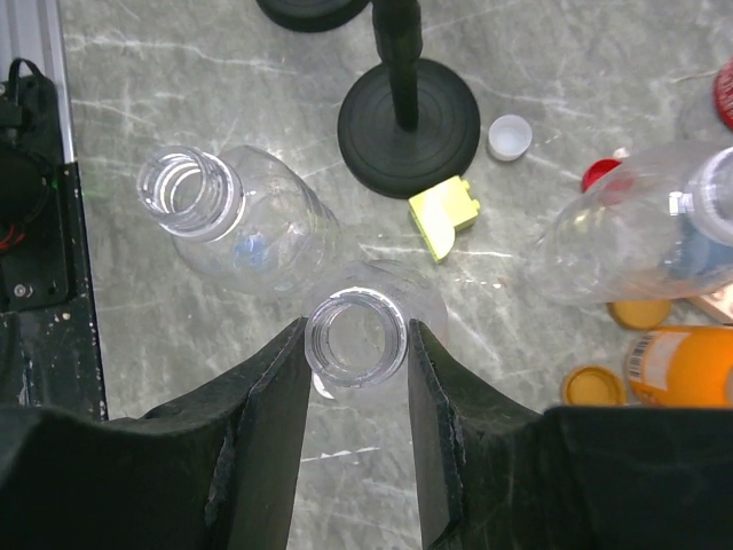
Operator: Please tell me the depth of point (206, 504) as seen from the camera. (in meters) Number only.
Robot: 0.061
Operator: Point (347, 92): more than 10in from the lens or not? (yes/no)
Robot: yes
